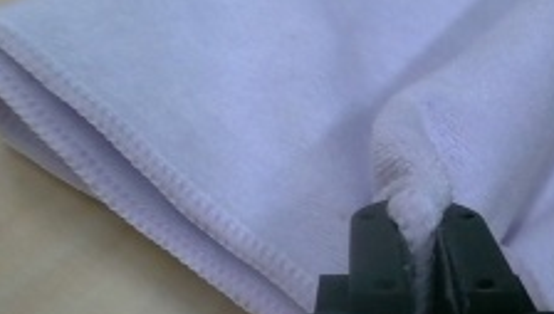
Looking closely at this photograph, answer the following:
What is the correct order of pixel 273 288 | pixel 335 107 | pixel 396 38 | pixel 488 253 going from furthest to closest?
pixel 396 38, pixel 335 107, pixel 273 288, pixel 488 253

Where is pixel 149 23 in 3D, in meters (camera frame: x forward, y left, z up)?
(0.160, 0.034, 0.036)

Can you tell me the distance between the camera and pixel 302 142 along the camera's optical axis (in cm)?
15.4

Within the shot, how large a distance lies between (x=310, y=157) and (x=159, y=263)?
0.163ft

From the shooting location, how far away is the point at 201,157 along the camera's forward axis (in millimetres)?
130

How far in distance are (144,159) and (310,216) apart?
0.04 meters

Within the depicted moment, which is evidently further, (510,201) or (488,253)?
(510,201)

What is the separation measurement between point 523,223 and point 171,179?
0.11m

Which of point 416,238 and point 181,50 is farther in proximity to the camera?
point 181,50

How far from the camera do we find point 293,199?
0.437ft

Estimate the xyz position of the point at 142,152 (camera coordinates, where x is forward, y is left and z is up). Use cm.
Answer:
(11.9, 2.8, 0.1)

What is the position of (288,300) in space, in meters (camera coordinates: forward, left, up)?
(0.123, -0.003, -0.033)

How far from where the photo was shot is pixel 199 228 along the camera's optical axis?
130 mm

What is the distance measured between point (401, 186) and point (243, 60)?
0.08 metres

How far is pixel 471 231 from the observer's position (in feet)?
0.29

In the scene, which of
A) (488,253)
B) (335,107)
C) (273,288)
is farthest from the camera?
(335,107)

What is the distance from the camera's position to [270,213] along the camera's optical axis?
12.6cm

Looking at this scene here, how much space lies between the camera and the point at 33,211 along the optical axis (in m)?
0.15

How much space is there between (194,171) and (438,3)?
0.426 feet

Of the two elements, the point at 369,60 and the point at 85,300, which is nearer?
the point at 85,300

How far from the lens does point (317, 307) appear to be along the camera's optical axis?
0.08 meters

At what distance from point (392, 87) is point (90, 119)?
0.313ft

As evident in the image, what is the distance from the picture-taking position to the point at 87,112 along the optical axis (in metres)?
0.12
